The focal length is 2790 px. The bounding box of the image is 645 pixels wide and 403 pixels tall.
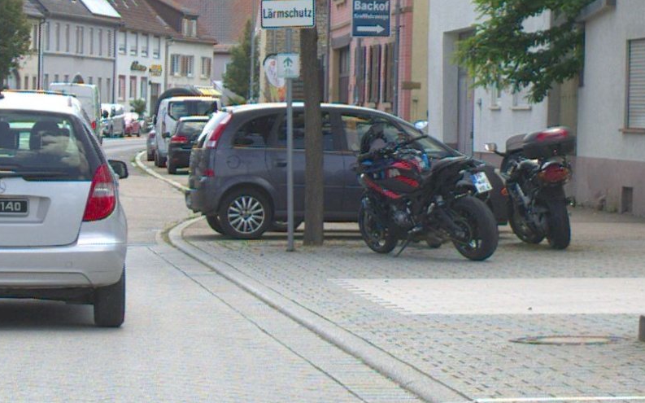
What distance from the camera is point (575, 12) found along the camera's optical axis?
50.2 metres

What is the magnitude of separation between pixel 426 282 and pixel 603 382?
8990 millimetres

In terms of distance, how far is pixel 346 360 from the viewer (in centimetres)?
1660

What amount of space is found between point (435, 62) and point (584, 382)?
55.2m

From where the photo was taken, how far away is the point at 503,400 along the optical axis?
45.6ft

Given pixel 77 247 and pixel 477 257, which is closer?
pixel 77 247

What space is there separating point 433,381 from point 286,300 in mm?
6715

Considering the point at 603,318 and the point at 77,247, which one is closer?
the point at 77,247

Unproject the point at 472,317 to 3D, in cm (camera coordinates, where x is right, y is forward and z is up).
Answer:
(106, 1972, -81)

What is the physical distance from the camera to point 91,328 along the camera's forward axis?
728 inches

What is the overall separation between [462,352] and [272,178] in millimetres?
16773

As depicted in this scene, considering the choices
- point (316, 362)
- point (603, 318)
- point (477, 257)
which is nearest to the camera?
point (316, 362)

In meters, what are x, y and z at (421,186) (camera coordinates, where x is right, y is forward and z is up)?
(1.00, 28.31, 0.15)

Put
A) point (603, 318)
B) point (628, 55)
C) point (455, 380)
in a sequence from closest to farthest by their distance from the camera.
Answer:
point (455, 380), point (603, 318), point (628, 55)

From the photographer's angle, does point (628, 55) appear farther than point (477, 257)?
Yes

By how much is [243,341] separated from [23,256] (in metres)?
1.54

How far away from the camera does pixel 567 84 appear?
47.3 meters

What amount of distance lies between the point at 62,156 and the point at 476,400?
198 inches

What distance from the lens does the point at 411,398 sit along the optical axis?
14.5m

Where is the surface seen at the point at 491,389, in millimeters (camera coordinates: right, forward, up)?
(871, 14465, -964)

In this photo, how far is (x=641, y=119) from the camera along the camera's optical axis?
4381 centimetres

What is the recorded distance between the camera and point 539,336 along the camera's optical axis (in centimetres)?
1797

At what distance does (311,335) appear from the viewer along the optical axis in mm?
18298
